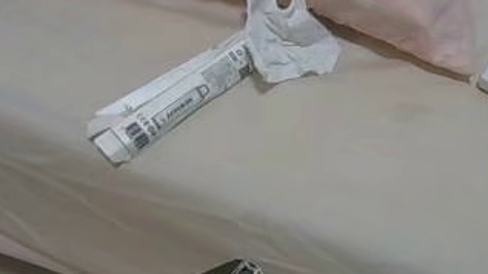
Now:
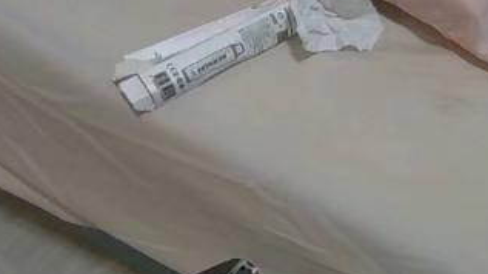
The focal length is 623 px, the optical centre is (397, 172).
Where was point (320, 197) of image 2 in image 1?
[299, 220]
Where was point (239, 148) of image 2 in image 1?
[215, 184]
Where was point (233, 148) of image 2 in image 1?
[210, 185]
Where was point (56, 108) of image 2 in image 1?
[39, 171]
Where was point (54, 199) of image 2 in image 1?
[52, 257]
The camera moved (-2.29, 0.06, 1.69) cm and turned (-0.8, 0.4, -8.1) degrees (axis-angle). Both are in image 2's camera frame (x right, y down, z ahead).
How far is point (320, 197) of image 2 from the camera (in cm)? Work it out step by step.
In image 1: (299, 220)
Lens distortion: small
With the camera's turn undone = (299, 220) rotated by (0.8, -0.4, 8.1) degrees = (289, 197)
Parallax in x = 289 - 320 = -31 px
Pixels from centre = 289 - 397 = -108 px
Depth = (focal length * move right - pixels from centre * move ahead) / parallax = (623 * (-2.29) - (-108) * 1.69) / (-31) = (-1426.67 - (-182.52)) / (-31) = -1244.15 / (-31) = 40.1 cm
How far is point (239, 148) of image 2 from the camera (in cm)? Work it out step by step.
In image 1: (215, 184)
Lens distortion: small
With the camera's turn undone = (215, 184) rotated by (0.8, -0.4, 8.1) degrees = (211, 149)
Parallax in x = 211 - 239 = -28 px
Pixels from centre = 211 - 397 = -186 px
Depth = (focal length * move right - pixels from centre * move ahead) / parallax = (623 * (-2.29) - (-186) * 1.69) / (-28) = (-1426.67 - (-314.34)) / (-28) = -1112.33 / (-28) = 39.7 cm
